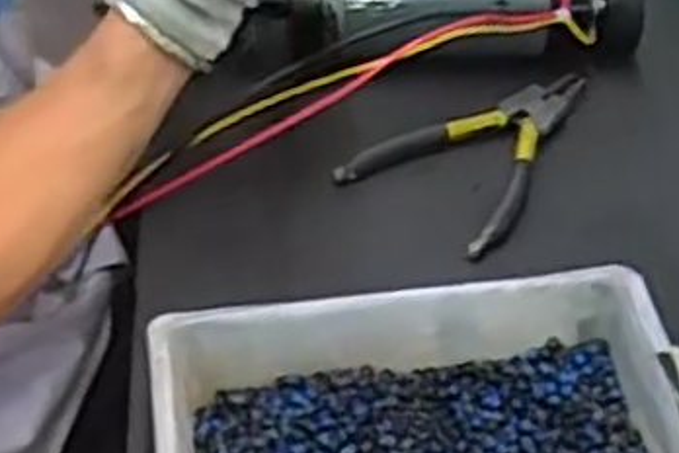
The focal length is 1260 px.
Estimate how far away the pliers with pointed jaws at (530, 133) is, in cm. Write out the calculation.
Edge pixels: (333, 181), (586, 85)
True size ~ 14.6 cm
Size in the image = sqrt((586 - 333)**2 + (181 - 85)**2) = 271 px
Depth = focal length * true size / size in the image = 1260 * 14.6 / 271 = 67.9 cm
